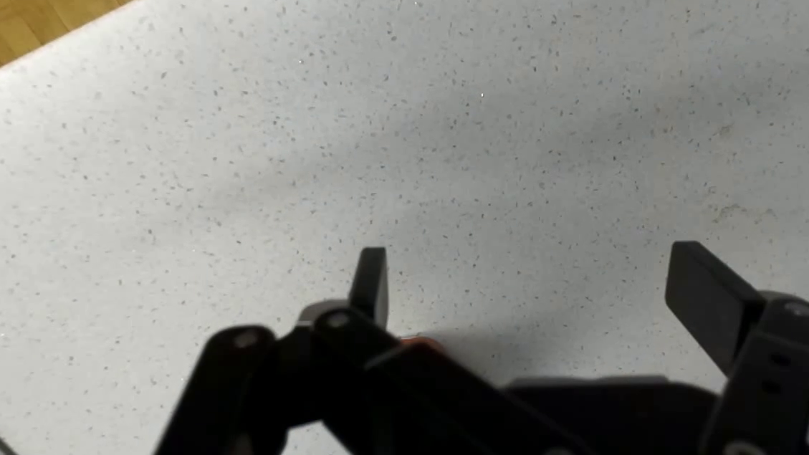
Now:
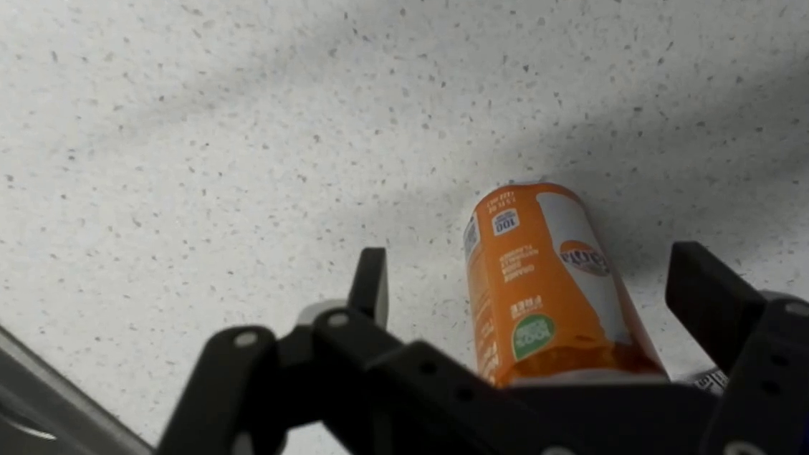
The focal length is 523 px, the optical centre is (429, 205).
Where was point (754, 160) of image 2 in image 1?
[539, 315]
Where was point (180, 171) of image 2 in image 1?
[189, 345]
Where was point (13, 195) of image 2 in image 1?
[70, 370]
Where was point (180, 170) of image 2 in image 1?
[189, 344]
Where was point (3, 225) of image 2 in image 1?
[58, 391]
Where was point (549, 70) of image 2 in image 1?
[414, 273]
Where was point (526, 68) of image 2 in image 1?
[401, 273]
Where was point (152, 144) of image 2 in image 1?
[173, 329]
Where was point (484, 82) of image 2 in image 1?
hidden
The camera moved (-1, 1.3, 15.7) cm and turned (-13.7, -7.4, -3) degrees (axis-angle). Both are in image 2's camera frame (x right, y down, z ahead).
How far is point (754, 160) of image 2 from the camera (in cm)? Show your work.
Same point in image 1: (539, 315)
Lens distortion: small
Corrected for the turn = (539, 315) rotated by (13.7, 7.4, 3) degrees = (606, 197)
Disparity in x = 606 - 754 = -148 px
Pixels from centre = 606 - 429 = 177 px
Depth = (focal length * move right - pixels from centre * move ahead) / disparity = (523 * (-1) - 177 * 15.7) / (-148) = (-523 - 2778.9) / (-148) = -3301.9 / (-148) = 22.3 cm
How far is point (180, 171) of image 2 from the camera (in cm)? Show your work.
Same point in image 1: (189, 345)
Lens distortion: small
Corrected for the turn = (189, 345) rotated by (13.7, 7.4, 3) degrees = (269, 203)
Disparity in x = 269 - 180 = 89 px
Pixels from centre = 269 - 429 = -160 px
Depth = (focal length * move right - pixels from centre * move ahead) / disparity = (523 * (-1) - (-160) * 15.7) / 89 = (-523 - (-2512)) / 89 = 1989 / 89 = 22.3 cm
